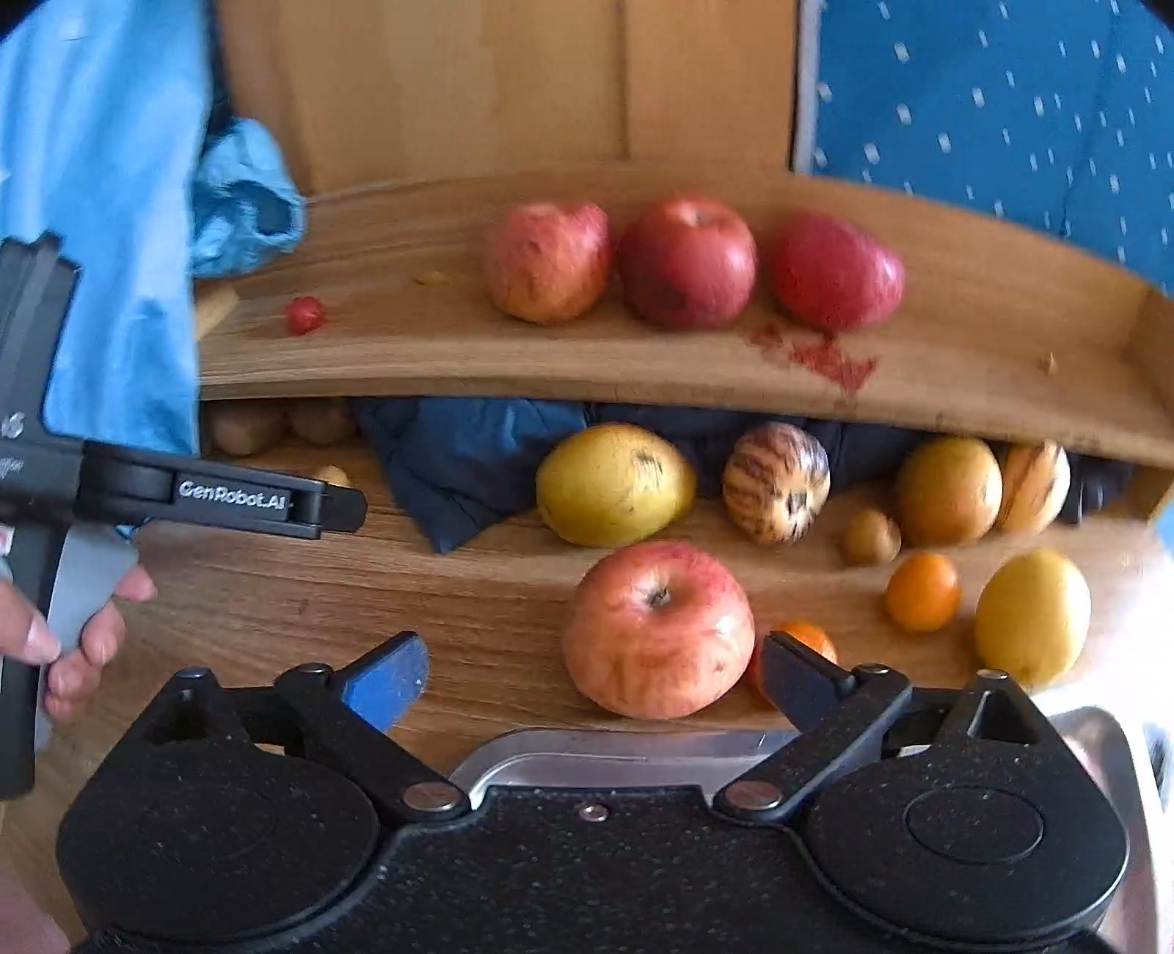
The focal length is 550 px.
Q: Which sits closer to the frame's left border: the small orange fruit seen at <923, 594> or the pink-red apple seen at <658, 641>?
A: the pink-red apple
Q: If a gripper carried one of them right in front of its camera, which would leave less of the scene visible, the small orange fruit seen at <923, 594> or the pink-red apple seen at <658, 641>?
A: the pink-red apple
Q: When packing a bag, which of the pink-red apple seen at <658, 641> or the small orange fruit seen at <923, 594> is the bulkier item to fit in?
A: the pink-red apple
Q: Turn the photo upside down with a half-turn. Is the small orange fruit seen at <923, 594> then to the left or right of the pink-red apple seen at <658, 641>?
A: left
